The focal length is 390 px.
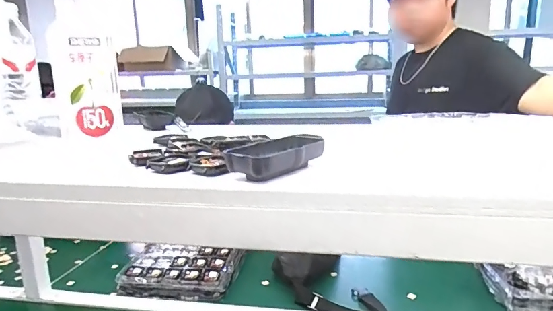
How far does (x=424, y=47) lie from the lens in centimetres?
115.3

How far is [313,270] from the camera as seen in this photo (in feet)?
3.101

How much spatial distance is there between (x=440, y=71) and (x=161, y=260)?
0.931 metres

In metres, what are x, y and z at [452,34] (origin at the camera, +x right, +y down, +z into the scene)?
(0.506, -0.348, 1.116)

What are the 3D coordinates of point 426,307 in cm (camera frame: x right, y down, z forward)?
(33.6, 33.9, 86.6)

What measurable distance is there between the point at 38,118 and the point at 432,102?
968 mm

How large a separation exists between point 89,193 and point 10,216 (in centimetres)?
85.6

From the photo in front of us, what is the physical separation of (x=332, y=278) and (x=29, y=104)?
78.2 cm

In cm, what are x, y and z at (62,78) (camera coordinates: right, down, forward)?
(-40.8, -14.7, 74.1)

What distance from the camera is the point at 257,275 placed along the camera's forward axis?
1002 millimetres

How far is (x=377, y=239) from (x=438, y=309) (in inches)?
26.09

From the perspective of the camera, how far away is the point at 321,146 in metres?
0.398

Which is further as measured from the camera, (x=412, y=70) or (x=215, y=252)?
(x=412, y=70)

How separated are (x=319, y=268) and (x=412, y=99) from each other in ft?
1.931

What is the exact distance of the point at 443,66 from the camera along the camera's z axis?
1.093 meters

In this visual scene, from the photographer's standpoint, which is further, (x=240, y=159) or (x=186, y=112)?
(x=186, y=112)

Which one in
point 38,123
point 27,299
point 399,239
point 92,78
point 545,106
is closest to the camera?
point 399,239

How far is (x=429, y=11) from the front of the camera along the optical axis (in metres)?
1.080

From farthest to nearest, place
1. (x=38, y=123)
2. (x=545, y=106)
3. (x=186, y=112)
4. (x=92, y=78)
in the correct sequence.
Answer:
(x=186, y=112)
(x=545, y=106)
(x=38, y=123)
(x=92, y=78)

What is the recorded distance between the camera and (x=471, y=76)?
1.030 meters

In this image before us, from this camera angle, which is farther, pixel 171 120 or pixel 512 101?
pixel 512 101

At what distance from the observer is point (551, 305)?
2.521 feet

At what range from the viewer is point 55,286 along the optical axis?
3.332ft
